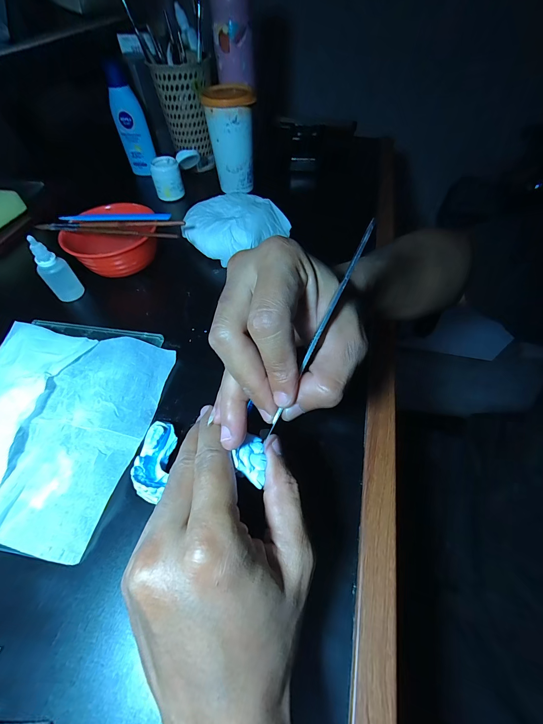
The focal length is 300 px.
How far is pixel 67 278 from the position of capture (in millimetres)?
347

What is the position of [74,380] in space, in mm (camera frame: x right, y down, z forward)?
(-177, 16, 269)

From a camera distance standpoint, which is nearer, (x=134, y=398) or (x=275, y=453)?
(x=275, y=453)

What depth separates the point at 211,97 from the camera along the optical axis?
1.321 feet

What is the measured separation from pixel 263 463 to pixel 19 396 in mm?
230

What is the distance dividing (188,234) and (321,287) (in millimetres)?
292

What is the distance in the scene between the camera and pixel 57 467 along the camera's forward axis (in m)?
0.230

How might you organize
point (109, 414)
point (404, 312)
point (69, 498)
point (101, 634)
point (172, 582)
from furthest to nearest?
point (404, 312)
point (109, 414)
point (69, 498)
point (101, 634)
point (172, 582)

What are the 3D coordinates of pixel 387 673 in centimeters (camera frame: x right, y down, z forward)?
(6.6, 17.5, 16.8)

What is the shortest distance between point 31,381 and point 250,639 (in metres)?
0.267

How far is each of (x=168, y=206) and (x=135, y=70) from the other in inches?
8.25

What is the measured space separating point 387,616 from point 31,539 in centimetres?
23.6

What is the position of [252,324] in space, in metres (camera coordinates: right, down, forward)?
(-0.009, -0.018, 0.140)

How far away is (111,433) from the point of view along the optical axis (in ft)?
0.797

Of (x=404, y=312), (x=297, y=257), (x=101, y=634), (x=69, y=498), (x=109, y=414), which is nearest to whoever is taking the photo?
(x=297, y=257)

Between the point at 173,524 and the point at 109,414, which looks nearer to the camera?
the point at 173,524

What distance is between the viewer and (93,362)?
0.277m

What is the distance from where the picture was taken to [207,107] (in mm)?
410

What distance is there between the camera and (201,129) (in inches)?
19.59

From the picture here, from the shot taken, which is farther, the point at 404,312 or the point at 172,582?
the point at 404,312

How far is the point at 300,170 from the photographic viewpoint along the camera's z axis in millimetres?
528

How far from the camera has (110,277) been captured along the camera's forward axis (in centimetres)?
36.7

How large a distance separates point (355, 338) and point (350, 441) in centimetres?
11.8
